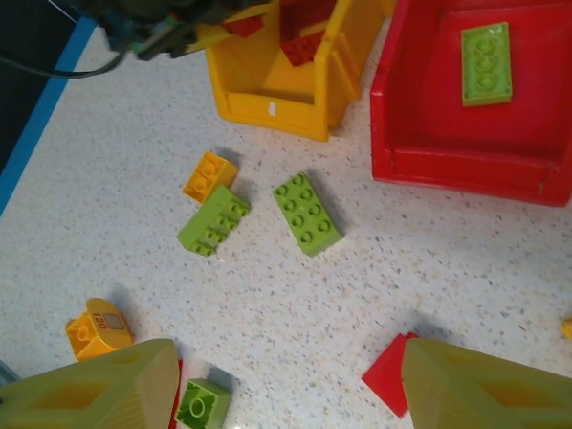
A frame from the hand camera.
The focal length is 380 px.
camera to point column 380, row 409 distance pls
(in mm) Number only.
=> 251
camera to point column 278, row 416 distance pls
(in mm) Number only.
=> 278
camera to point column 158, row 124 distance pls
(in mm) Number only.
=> 442
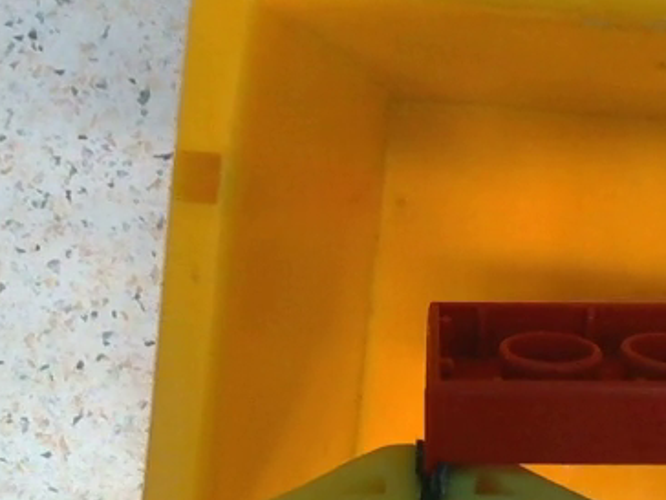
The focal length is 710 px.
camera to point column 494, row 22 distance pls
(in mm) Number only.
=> 93
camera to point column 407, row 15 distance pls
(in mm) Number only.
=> 96
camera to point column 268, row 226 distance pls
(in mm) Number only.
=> 112
